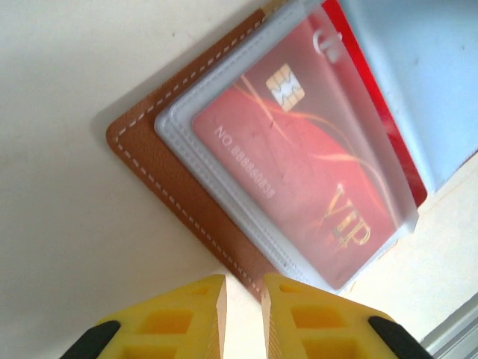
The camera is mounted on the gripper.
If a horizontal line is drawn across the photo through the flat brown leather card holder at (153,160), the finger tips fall below it.
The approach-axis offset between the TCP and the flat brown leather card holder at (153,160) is 0.8 centimeters.
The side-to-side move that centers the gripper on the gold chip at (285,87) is 1.2 centimeters right.
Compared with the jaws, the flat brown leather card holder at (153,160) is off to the left.
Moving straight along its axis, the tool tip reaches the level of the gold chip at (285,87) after 2.1 centimeters.
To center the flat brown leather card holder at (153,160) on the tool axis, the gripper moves 2.6 centimeters left and 4.1 centimeters up.
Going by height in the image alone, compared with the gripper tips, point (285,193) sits higher.
